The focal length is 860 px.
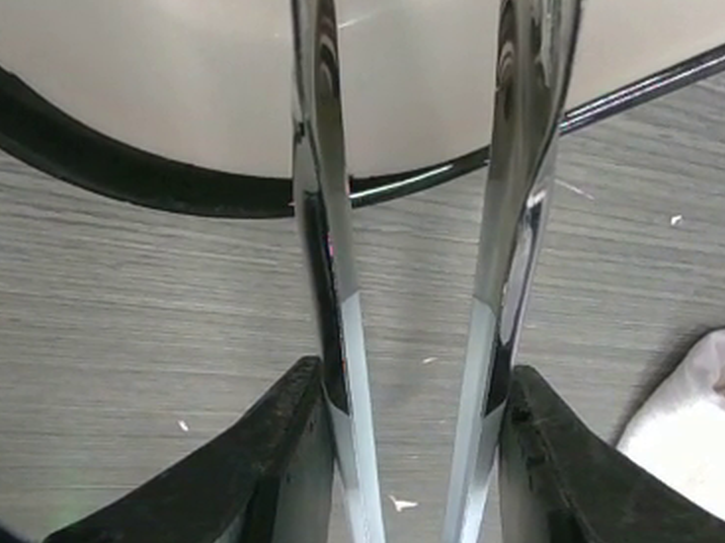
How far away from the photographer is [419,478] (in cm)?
29.7

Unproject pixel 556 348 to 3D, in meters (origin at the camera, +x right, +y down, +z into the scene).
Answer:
(0.052, 0.020, 0.224)

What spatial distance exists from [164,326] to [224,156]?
0.256ft

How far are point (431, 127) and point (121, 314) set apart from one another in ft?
0.30

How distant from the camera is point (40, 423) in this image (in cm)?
22.3

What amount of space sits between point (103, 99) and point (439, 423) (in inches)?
6.86

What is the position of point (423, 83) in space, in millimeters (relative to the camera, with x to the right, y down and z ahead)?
(9, -26, 116)

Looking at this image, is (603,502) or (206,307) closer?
(603,502)

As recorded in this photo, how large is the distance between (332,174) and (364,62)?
16 mm

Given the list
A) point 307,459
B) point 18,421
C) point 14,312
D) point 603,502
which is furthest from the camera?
point 18,421

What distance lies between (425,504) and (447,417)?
2.79 inches

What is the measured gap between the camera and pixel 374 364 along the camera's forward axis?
21.7cm

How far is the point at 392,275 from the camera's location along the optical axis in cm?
18.2

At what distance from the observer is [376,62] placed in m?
0.12

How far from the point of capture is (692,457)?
0.26 metres

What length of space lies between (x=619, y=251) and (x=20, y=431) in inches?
6.18

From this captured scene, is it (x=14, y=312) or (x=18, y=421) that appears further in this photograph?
(x=18, y=421)

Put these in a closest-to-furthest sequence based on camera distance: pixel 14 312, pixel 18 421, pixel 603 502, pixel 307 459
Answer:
pixel 603 502 → pixel 307 459 → pixel 14 312 → pixel 18 421

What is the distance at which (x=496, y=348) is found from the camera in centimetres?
12.6

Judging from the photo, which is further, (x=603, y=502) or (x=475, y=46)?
(x=475, y=46)

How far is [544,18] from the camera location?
0.11 metres

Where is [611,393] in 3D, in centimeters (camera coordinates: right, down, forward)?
(7.7, 3.7, 25.7)

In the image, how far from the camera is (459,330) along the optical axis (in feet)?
0.68
